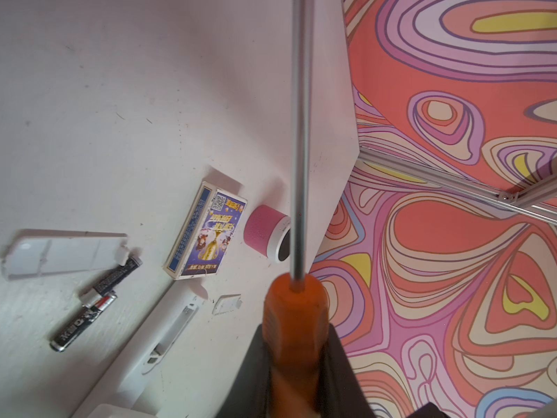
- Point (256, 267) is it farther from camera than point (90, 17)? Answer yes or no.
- Yes
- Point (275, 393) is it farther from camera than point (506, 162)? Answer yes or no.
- No
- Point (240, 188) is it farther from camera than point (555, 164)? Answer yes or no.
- No
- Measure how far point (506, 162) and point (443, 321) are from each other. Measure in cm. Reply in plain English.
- Just about 41.5 cm.
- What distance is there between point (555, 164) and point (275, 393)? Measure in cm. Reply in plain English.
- Just about 72.2 cm.
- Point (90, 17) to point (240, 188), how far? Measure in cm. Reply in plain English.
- Estimated: 18.2 cm.
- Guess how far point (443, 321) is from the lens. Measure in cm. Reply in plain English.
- 61.9 cm from the camera.
